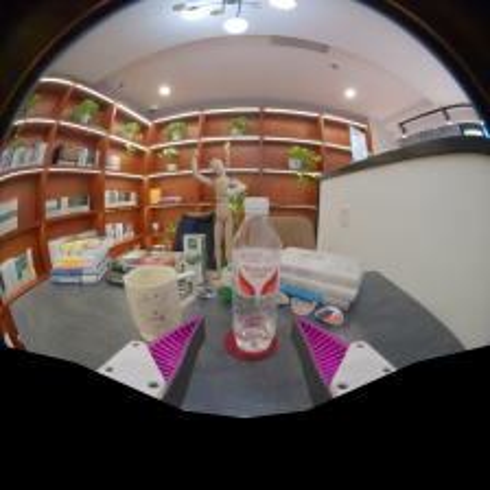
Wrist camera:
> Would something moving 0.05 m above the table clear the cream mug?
Nope
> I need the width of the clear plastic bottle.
Around 0.052 m
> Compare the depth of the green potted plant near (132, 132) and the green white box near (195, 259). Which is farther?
The green potted plant
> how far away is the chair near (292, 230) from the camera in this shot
Around 1.075 m
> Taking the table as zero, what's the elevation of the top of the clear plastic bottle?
Around 0.219 m
